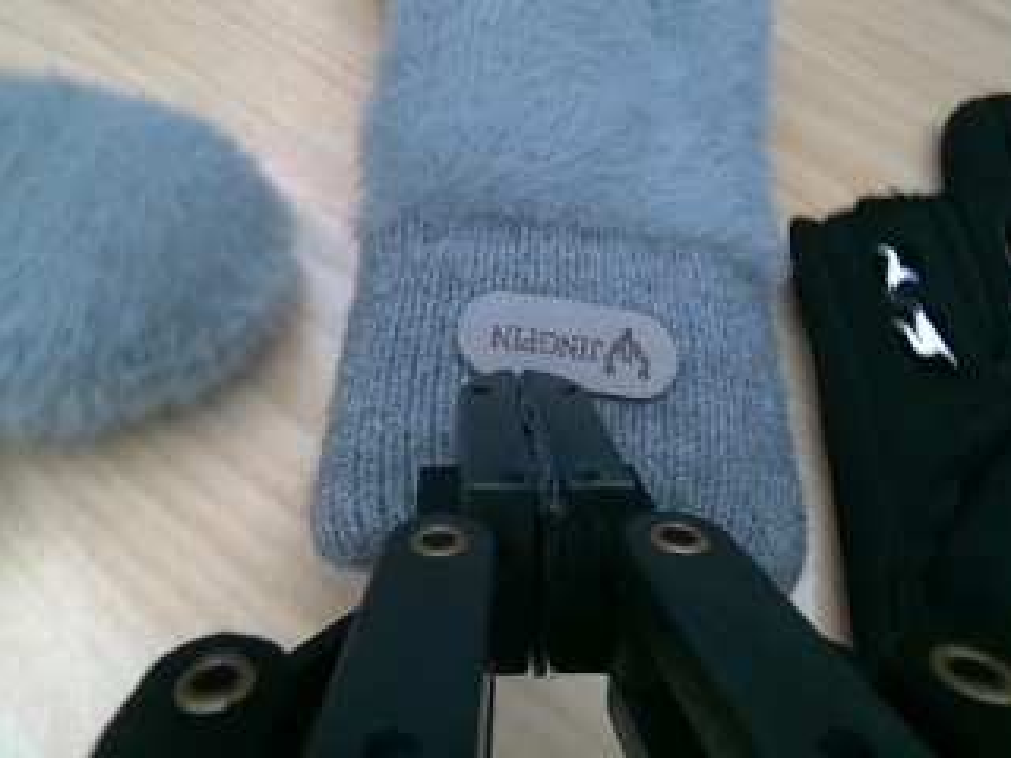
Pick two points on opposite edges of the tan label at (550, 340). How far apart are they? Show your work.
Physical size ≈ 3.8 cm
Opposite edges: (458, 324), (679, 364)
Apparent size = √((679 - 458)² + (364 - 324)²) = 225 px
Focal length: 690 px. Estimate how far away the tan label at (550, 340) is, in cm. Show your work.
Distance = focal length × physical size / apparent size = 690 × 3.8 / 225 = 11.7 cm
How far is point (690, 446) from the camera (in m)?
0.10
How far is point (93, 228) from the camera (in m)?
0.12
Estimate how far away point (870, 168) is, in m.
0.18
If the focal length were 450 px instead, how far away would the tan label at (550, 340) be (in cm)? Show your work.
Distance = focal length × physical size / apparent size = 450 × 3.8 / 225 = 7.6 cm
